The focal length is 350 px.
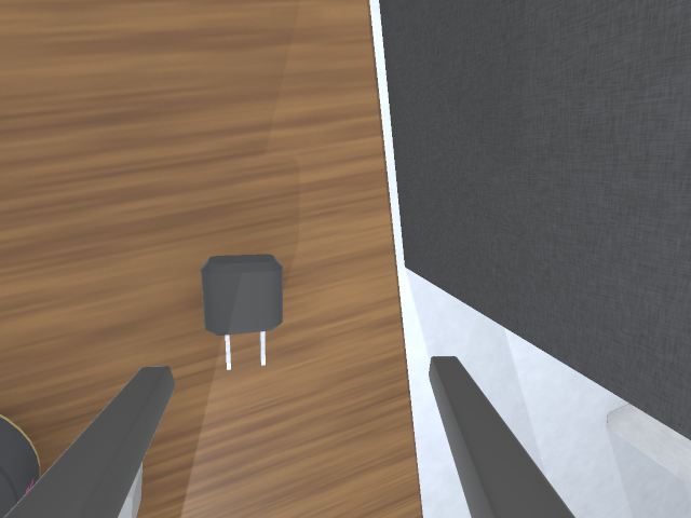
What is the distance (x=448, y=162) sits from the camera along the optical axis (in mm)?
663

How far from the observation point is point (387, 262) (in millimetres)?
154

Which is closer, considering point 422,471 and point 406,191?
point 406,191

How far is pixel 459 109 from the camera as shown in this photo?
0.599m

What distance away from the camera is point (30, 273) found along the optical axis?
0.377 ft

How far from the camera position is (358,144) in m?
0.137

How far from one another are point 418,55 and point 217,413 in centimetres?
72.6

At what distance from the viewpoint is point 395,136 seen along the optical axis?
84.2 centimetres

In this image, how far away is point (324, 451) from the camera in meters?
0.170

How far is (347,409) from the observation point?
168mm

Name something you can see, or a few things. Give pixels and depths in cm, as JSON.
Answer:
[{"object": "charger", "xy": [242, 297], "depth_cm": 12.1}]

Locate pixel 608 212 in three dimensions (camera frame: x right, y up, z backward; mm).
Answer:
(296, 53, -396)

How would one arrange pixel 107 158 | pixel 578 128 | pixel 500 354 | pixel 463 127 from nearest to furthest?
pixel 107 158, pixel 578 128, pixel 463 127, pixel 500 354

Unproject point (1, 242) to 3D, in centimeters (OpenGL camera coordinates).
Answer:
(-10.8, 0.5, -11.0)

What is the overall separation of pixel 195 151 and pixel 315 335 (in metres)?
0.086

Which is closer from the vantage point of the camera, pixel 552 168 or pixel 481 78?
pixel 552 168

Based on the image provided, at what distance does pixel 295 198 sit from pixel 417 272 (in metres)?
0.793

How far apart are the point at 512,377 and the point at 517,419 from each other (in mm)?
194
